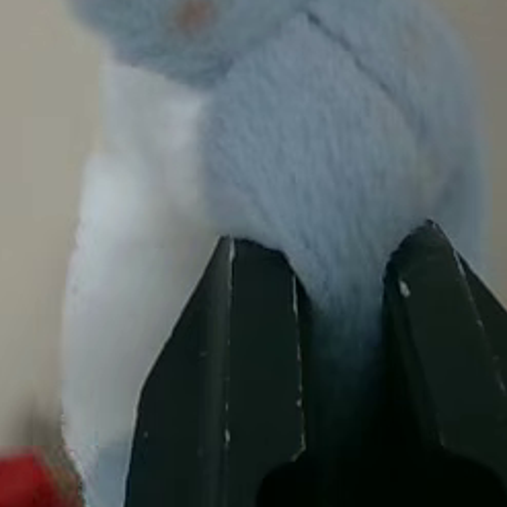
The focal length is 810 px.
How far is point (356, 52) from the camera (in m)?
0.09
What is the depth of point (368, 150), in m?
0.08
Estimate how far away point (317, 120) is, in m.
0.08
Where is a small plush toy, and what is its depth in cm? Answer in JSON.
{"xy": [292, 103], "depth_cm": 8.3}
